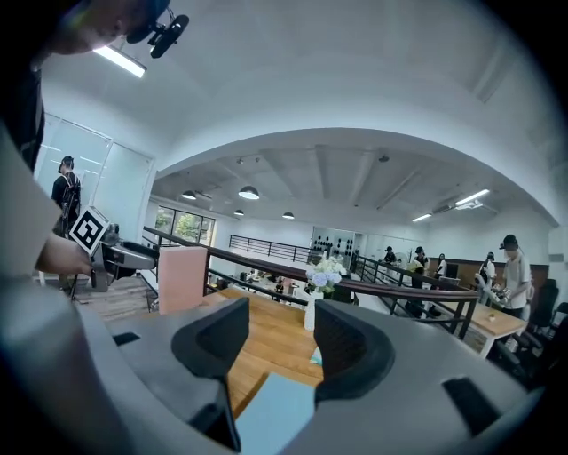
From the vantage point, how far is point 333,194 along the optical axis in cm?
556.5

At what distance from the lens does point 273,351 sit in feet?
1.386

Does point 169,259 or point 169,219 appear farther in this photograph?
point 169,219

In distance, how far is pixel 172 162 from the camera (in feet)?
5.839

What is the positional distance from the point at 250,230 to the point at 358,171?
6340 mm

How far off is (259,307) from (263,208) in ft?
23.221

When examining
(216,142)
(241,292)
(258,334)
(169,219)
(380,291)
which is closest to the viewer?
(258,334)

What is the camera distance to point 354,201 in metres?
5.648

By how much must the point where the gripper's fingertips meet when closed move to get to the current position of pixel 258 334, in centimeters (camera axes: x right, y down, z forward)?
(-10.3, 39.6, 40.3)

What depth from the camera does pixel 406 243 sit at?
16.595 feet

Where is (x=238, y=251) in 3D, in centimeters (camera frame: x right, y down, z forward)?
(-280.5, 109.4, 803.7)

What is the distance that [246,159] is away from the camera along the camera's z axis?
368.7 cm

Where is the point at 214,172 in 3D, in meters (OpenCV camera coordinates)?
(-2.679, -2.345, 4.601)

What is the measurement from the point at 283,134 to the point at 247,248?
739.0 centimetres

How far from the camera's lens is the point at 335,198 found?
5.952 m

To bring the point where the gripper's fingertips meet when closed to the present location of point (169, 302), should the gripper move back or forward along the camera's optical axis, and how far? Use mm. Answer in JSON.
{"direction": "forward", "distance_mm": 325}

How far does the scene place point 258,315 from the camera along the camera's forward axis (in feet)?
2.190

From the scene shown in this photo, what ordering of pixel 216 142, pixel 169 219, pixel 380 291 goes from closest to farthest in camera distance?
pixel 380 291, pixel 216 142, pixel 169 219

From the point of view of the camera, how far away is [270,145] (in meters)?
1.251

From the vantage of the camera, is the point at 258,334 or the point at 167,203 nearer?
the point at 258,334

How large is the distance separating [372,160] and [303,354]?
3983 mm

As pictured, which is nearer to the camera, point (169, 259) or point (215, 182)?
point (169, 259)

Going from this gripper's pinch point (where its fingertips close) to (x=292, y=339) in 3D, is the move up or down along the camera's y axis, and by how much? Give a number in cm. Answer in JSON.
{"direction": "down", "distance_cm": 42.3}

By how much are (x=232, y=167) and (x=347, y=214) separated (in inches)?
214.98

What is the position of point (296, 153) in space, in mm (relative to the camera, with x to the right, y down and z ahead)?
(365, -2199, 3352)

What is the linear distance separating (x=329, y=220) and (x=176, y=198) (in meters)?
6.952

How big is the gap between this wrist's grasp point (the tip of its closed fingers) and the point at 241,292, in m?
0.935
